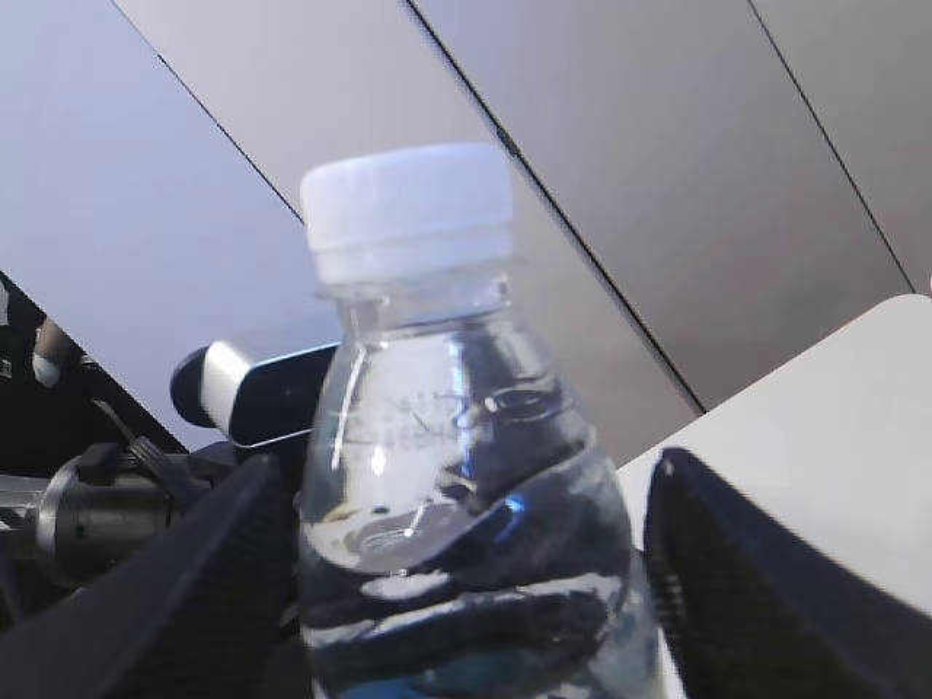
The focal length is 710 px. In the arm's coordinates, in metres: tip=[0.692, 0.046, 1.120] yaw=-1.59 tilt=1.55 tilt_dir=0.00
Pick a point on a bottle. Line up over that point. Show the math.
Bottle: at (439, 439)
Going straight down, the gripper lands at: (462, 472)
Error right in the image ≈ 0.006 m (as if seen from straight overhead; perspective puts the point's pixel left of the landing spot)
Error up in the image ≈ -0.015 m (as if seen from straight overhead; perspective puts the point's pixel above the landing spot)
Image right, in the arm's axes = (cos(yaw), sin(yaw)) = (cos(-1.59), sin(-1.59)) = (-0.019, -1.000)
Image up, in the arm's axes = (-sin(yaw), cos(yaw)) = (1.000, -0.019)
Move = error right × image right + error up × image up = 0.006 × (-0.019, -1.000) + (-0.015) × (1.000, -0.019) = (-0.015, -0.006) m
New position = tip + move = (0.692, 0.046) + (-0.015, -0.006) = (0.677, 0.040) m
Distance to move = √((-0.015)² + (-0.006)²) = 0.016 m
Lined up before moving (within 0.02 m)? 0.016 < 0.02, so yes
